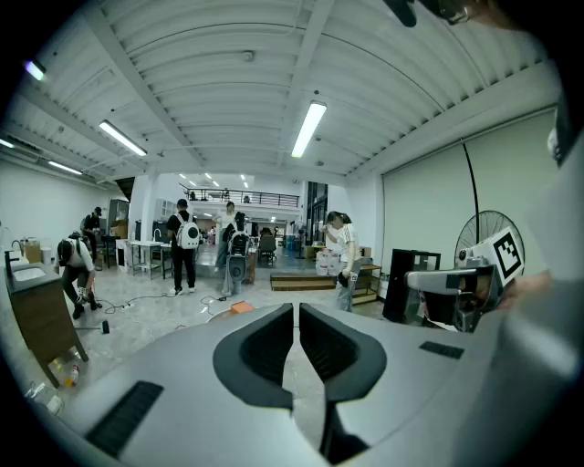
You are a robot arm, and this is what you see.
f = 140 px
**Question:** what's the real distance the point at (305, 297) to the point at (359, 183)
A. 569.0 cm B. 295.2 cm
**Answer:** B

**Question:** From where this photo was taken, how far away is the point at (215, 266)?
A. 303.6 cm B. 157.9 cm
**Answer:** A

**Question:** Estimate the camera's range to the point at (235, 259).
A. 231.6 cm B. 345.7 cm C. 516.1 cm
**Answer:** A

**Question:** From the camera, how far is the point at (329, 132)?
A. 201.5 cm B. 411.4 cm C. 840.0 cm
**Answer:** A

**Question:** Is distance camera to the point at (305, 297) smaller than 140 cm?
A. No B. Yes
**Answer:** A

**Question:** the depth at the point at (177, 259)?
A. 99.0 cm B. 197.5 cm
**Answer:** B

